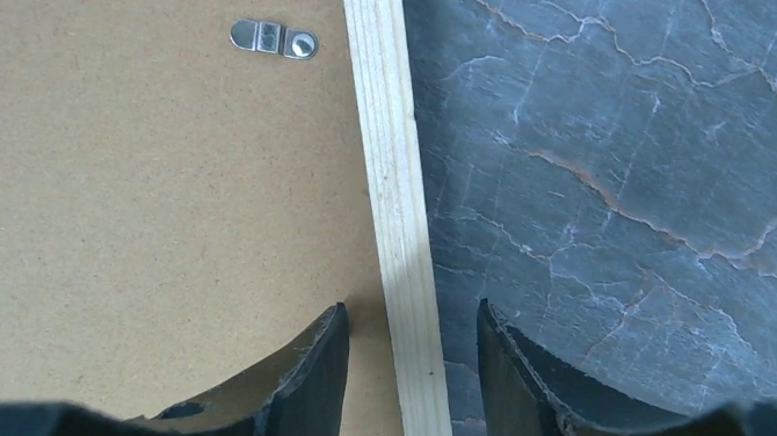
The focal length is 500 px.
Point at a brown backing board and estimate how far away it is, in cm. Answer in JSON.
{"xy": [152, 224], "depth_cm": 14.6}
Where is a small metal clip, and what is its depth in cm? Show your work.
Location: (262, 36)
Edges: (231, 30), (317, 47)
Size in the image = √((317 − 231)² + (47 − 30)²) = 88 px
Physical size ≈ 2.3 cm
Distance from the camera = focal length × physical size / size in the image = 500 × 2.3 / 88 = 13.1 cm
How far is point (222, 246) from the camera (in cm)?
14.8
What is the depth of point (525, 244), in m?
0.162
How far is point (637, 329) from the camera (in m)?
0.169
